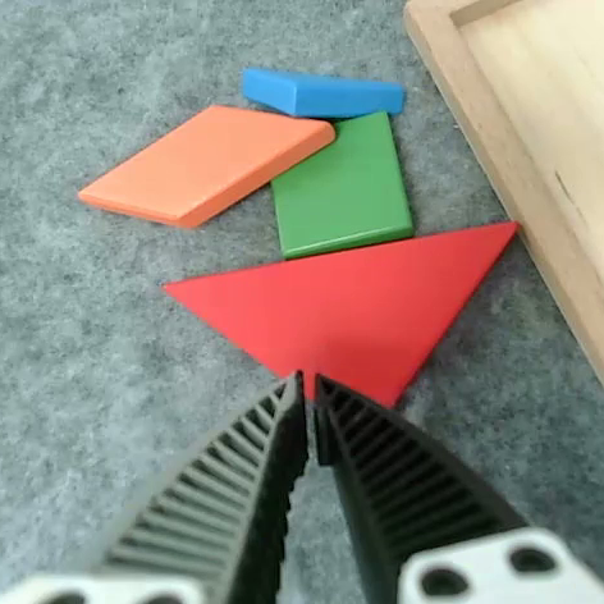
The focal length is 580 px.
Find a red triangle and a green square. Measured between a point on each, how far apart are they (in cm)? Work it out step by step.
Red triangle: at (355, 316), depth ≈ 14.9 cm
Green square: at (341, 198), depth ≈ 16.1 cm
Offset in the image plane ≈ 3.3 cm
Depth offset = 16.1 - 14.9 = 1.2 cm
Total distance = √(offset in the image plane² + depth offset²) = √(3.3² + 1.2²) = 3.5 cm
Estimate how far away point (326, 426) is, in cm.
11.8
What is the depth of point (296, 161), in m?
0.162
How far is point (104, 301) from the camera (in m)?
0.168
